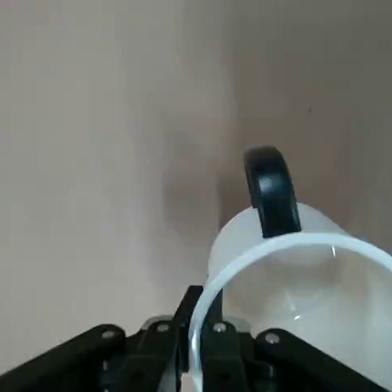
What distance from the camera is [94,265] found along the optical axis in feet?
0.827

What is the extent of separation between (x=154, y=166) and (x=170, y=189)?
2.0 cm

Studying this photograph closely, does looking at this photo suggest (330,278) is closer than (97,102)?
Yes

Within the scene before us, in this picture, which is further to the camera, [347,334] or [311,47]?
[311,47]

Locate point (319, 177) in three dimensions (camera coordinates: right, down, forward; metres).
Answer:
(0.087, -0.013, 0.219)

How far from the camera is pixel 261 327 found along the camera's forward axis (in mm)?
189

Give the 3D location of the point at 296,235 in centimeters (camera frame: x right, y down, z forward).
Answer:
(3.6, 1.4, 11.1)

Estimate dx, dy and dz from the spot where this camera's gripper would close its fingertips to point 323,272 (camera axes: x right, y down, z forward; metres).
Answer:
(0.072, -0.007, 0.027)

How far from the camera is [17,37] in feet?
0.740

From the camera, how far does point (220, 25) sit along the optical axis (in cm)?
20.8

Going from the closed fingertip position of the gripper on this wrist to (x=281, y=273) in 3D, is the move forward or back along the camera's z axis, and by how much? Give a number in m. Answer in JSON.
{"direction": "forward", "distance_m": 0.039}

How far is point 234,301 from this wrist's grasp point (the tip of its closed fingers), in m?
0.045

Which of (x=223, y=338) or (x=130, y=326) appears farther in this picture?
(x=130, y=326)

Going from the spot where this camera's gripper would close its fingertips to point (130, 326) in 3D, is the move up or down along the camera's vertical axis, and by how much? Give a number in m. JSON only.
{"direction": "down", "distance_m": 0.053}

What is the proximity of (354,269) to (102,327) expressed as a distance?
0.127 meters

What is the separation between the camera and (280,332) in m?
0.102

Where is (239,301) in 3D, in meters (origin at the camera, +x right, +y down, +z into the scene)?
(0.027, 0.066, 0.194)

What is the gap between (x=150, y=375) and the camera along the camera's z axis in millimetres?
79

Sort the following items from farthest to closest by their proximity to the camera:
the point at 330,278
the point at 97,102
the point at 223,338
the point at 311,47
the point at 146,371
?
the point at 97,102 → the point at 311,47 → the point at 330,278 → the point at 223,338 → the point at 146,371

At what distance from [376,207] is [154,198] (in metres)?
0.161

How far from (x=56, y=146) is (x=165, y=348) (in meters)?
0.186

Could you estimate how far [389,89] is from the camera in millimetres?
202

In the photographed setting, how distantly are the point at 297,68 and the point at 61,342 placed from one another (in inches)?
11.07

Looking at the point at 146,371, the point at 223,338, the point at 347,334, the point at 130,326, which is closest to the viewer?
the point at 146,371

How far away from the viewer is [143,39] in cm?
21.6

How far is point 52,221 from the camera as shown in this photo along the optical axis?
9.80 inches

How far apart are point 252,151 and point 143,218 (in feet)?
0.435
